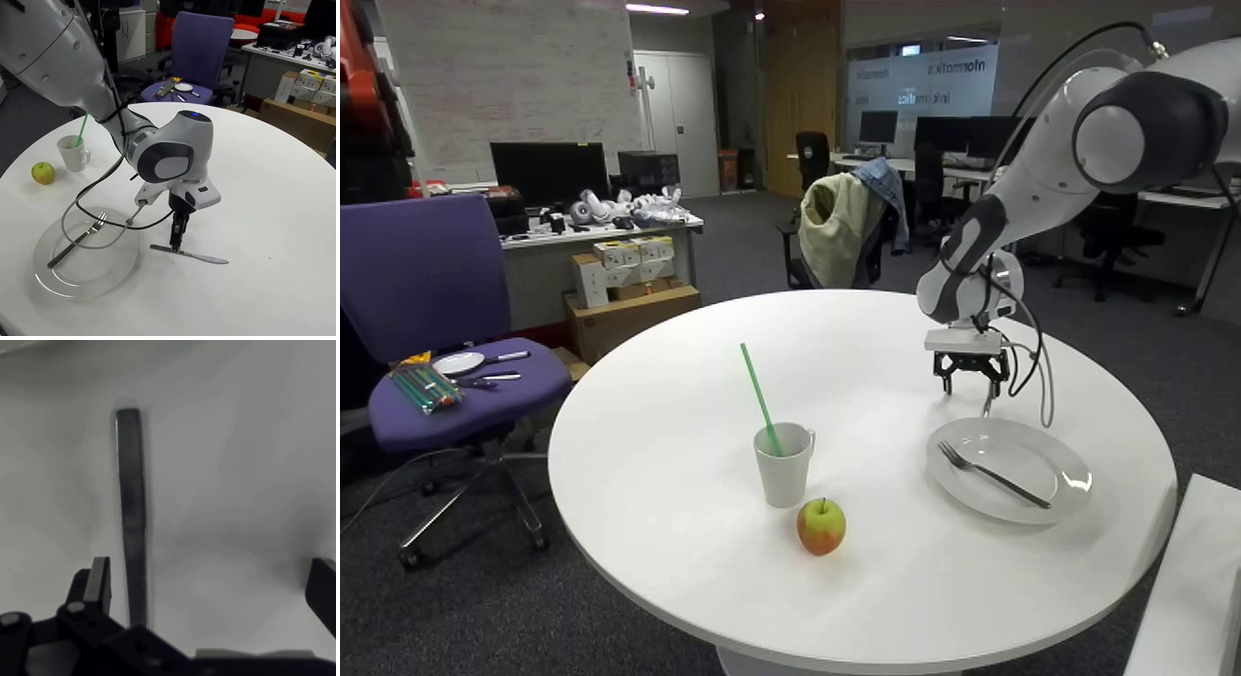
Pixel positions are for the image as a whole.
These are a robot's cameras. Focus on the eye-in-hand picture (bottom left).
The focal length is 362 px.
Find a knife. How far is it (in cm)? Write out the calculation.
Pixel: (132, 494)
Opposite edges: (122, 518), (147, 516)
Apparent size = √((147 − 122)² + (518 − 516)²) = 25 px
Actual size ≈ 1.1 cm
Distance = focal length × actual size ÷ apparent size = 362 × 1.1 ÷ 25 = 15.9 cm
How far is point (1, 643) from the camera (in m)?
0.098
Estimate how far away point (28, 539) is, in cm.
17.7
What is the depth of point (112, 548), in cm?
17.1
